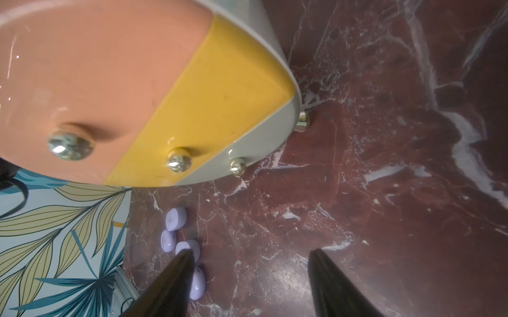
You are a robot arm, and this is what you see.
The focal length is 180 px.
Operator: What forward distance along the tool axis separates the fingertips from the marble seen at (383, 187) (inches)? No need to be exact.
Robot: 3 in
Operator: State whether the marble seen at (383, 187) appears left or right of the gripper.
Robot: right
